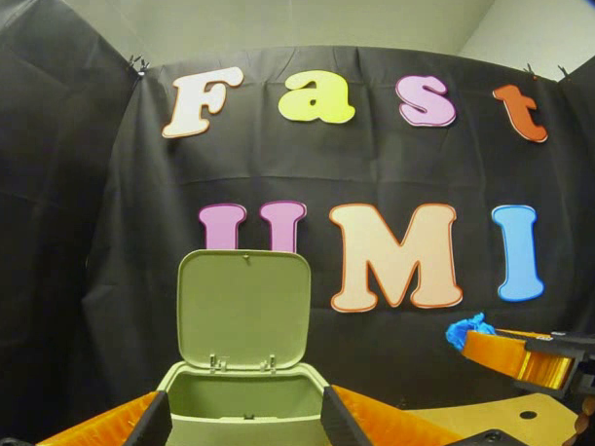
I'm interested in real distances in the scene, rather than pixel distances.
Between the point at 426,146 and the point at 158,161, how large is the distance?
80.8 centimetres

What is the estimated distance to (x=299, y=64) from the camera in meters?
0.919

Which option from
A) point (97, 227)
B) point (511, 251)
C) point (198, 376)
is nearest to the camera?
point (198, 376)

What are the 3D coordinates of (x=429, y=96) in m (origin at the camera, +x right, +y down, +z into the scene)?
(0.425, -0.447, 0.838)

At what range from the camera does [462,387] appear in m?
0.660

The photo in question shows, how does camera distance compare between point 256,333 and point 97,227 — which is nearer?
point 256,333

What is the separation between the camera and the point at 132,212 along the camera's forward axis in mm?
874

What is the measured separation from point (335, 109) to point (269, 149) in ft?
0.802

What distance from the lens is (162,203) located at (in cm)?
87.4

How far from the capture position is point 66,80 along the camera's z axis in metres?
0.595

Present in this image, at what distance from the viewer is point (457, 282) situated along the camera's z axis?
2.348 ft

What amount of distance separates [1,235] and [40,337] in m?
0.318

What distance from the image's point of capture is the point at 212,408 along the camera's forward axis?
1.280ft

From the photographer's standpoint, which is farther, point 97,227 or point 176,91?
point 176,91

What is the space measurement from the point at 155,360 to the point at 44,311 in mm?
393

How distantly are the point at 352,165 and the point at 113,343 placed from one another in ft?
3.014

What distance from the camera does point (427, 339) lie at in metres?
0.702

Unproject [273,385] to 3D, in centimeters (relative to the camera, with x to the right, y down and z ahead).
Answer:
(-2.8, 27.5, 40.8)

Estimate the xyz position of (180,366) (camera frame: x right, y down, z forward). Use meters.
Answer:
(-0.160, 0.230, 0.372)

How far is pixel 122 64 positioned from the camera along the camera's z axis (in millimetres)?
866

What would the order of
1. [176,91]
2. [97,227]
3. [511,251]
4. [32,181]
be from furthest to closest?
[176,91]
[97,227]
[511,251]
[32,181]

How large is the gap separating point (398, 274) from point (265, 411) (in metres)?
0.485

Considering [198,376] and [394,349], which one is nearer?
[198,376]
